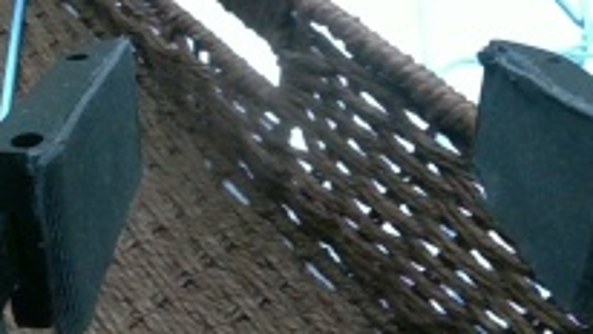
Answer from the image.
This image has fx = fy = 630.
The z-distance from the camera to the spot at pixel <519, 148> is 0.102 m.
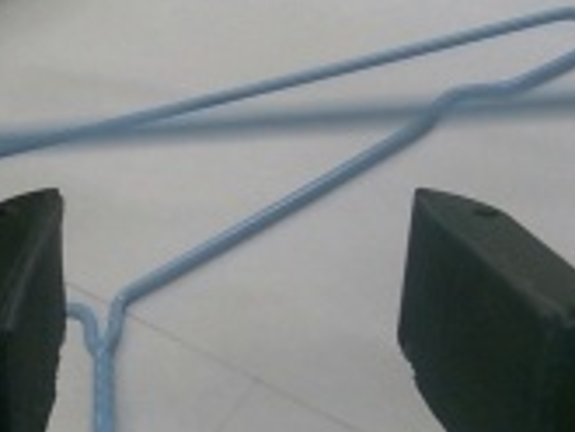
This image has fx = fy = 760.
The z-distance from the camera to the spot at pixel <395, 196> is 0.264 m.
